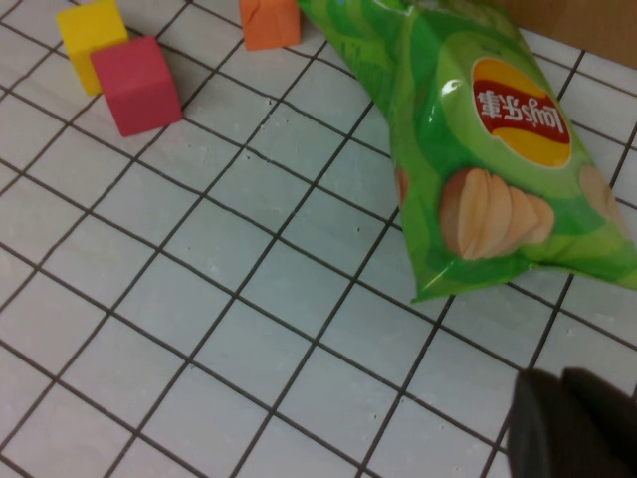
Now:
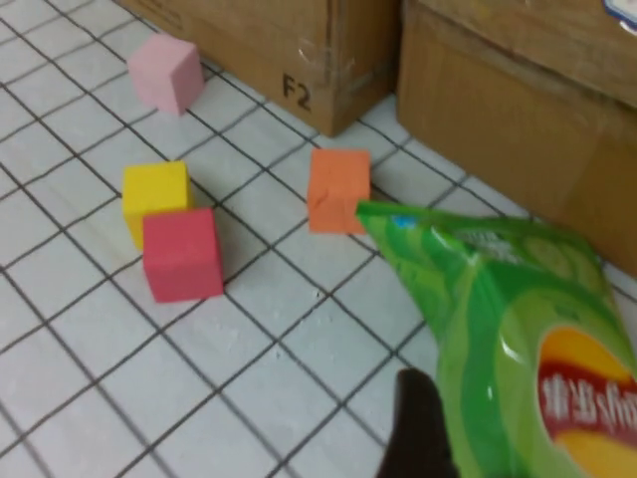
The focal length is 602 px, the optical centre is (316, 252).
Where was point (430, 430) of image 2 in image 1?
on the gripper
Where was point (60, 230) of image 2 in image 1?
[5, 92]
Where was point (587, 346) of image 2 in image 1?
[509, 71]
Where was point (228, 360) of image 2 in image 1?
[205, 171]
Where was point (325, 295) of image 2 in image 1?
[277, 101]
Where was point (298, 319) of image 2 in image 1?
[257, 126]
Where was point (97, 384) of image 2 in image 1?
[91, 213]
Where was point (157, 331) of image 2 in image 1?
[132, 159]
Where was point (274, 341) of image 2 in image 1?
[241, 147]
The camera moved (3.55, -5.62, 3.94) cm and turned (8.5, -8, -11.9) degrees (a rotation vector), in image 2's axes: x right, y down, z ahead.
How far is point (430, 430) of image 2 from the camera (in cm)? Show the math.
Match in image 1: it moves with the camera, so can't triangulate
Depth by eye ≈ 9.0 cm
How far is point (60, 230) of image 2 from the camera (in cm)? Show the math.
Match in image 1: (5, 92)
Lens distortion: small
Corrected for the turn = (5, 92) rotated by (-8.5, 8, 11.9) degrees = (139, 144)
Disparity in y = 144 - 230 = -86 px
Pixels from centre = 144 - 252 = -108 px
Depth = (focal length × move down - pixels from centre × move ahead) / disparity = (602 × (-5.62) - (-108) × 3.94) / (-86) = (-3383.24 - (-425.52)) / (-86) = -2957.72 / (-86) = 34.4 cm
